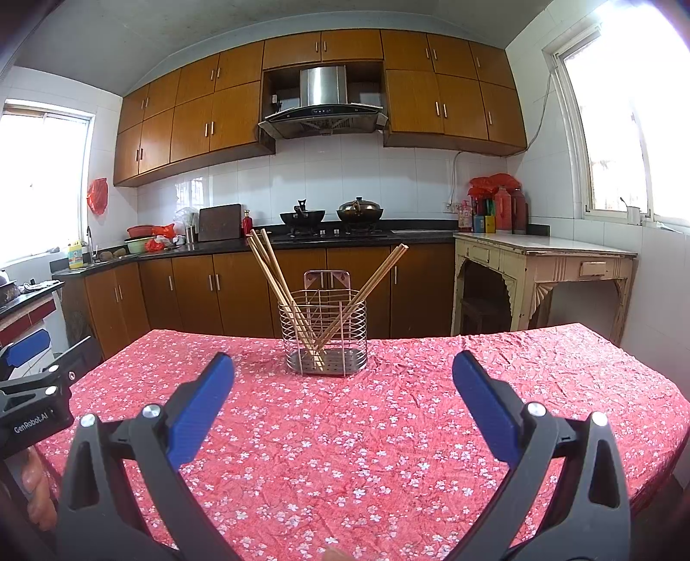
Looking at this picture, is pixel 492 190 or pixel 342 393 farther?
pixel 492 190

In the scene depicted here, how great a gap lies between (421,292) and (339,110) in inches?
47.75

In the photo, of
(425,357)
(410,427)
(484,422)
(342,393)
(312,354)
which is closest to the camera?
(484,422)

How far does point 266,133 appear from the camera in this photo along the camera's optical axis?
5.330 ft

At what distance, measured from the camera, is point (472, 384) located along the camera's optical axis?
90 millimetres

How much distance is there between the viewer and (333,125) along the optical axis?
159.7 centimetres

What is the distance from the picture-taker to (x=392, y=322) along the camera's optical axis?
1553 millimetres

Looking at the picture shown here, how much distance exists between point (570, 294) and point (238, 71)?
2691 millimetres

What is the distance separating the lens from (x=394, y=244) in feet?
4.733

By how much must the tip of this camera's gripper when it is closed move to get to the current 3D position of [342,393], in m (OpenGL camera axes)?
(-0.003, -0.128, -0.237)

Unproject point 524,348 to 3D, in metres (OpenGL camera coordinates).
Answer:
(0.372, -0.137, -0.443)

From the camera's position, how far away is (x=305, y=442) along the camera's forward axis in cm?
27.0

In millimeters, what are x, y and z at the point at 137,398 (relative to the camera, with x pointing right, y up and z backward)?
(-338, -190, -302)

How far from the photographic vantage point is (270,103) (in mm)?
1594

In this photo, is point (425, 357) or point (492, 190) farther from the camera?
point (492, 190)

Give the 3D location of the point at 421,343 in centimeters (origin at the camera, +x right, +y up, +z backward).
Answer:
(15.5, -12.5, -51.0)

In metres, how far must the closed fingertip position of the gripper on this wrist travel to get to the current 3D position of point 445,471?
0.210

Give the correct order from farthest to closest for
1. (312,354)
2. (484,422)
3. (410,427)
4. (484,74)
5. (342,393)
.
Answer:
1. (484,74)
2. (312,354)
3. (342,393)
4. (410,427)
5. (484,422)

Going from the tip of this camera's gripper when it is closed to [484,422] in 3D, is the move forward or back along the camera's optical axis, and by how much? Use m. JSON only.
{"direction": "back", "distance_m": 0.053}

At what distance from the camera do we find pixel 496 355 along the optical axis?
43.4 cm

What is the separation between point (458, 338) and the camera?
0.517m

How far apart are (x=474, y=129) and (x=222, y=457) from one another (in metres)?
1.988

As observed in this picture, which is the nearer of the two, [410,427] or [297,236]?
[410,427]

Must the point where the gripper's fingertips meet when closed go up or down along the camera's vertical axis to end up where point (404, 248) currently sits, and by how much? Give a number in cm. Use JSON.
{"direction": "up", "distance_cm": 8.3}

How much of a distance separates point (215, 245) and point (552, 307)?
2.324m

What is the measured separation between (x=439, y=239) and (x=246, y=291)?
3.856 feet

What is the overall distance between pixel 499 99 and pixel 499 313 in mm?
1557
